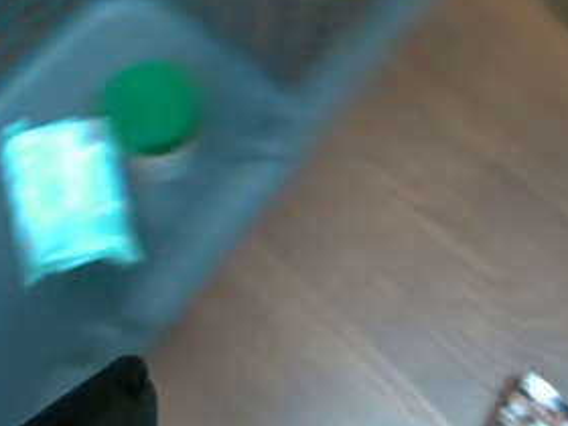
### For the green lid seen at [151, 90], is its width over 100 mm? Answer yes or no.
no

